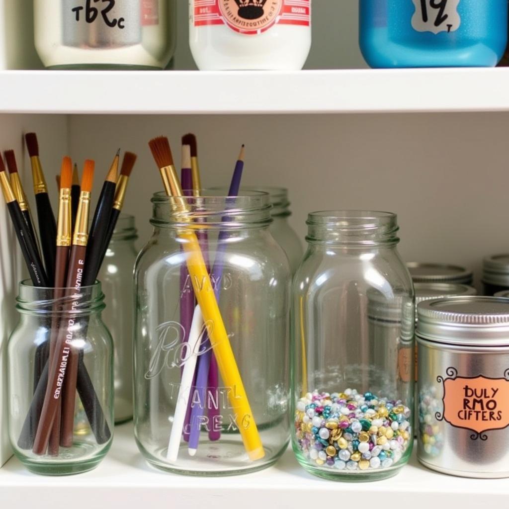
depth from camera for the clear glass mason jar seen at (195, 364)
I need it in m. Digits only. 0.781
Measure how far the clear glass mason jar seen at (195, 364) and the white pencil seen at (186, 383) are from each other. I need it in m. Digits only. 0.014
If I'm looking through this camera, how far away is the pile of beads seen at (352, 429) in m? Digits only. 0.760
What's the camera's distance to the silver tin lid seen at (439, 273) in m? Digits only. 0.886
